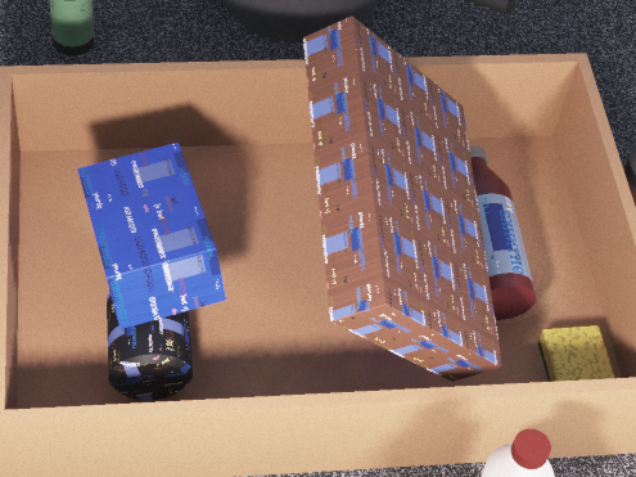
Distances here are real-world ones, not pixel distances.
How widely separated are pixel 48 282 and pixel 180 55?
0.34m

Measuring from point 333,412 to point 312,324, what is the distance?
0.619 feet

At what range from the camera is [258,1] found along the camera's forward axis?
1570 mm

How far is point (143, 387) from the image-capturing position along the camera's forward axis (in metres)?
1.28

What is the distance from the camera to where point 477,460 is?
1303mm

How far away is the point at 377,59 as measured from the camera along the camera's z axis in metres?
1.23

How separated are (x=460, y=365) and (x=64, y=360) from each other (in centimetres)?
37.3

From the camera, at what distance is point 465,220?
1.29 meters

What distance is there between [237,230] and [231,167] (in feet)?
0.27

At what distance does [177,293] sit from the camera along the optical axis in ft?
4.08

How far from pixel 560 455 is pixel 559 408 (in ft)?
0.30

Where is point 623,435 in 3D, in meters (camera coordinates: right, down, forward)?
(0.279, 0.179, 1.294)

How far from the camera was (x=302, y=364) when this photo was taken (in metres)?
1.35

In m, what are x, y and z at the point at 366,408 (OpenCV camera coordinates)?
(0.041, 0.144, 1.199)

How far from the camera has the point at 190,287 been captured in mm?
1243

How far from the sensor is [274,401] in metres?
1.19

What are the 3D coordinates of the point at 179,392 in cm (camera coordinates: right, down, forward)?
(-13.0, 14.4, 131.6)
